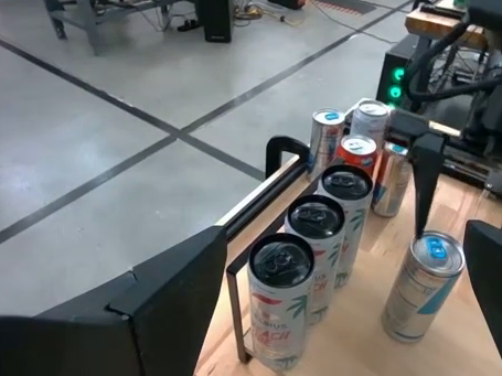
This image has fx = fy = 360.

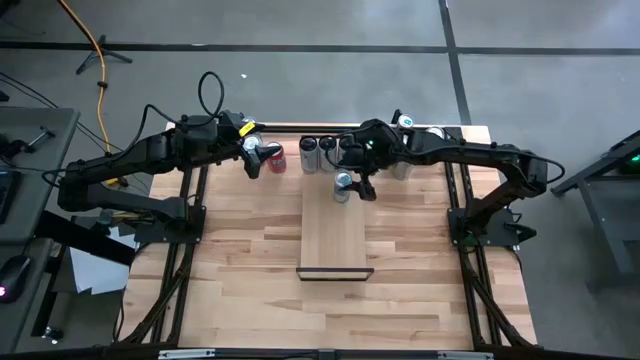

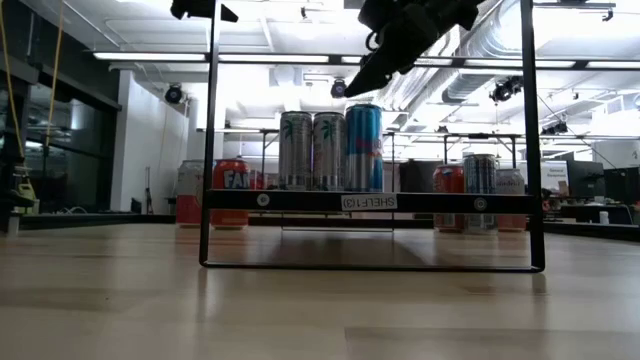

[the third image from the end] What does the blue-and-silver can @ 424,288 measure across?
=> ~4.9 cm
